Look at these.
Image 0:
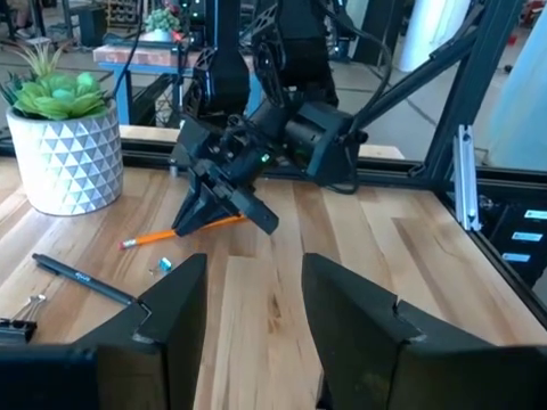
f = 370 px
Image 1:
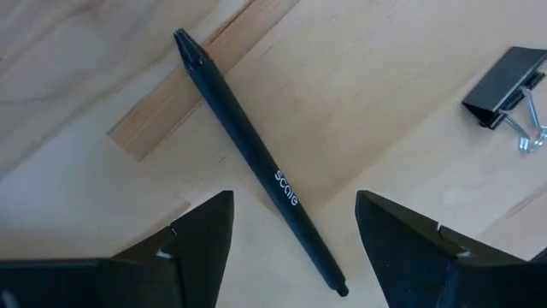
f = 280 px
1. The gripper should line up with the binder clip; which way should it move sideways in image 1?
right
